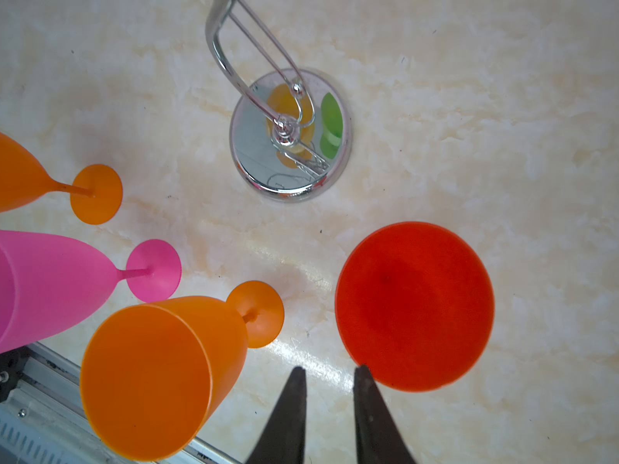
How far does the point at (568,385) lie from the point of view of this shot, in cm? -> 25.7 cm
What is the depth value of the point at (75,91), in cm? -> 37.9 cm
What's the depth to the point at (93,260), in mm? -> 242 mm
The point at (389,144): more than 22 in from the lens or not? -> no
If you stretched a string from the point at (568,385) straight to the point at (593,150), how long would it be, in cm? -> 24.1 cm
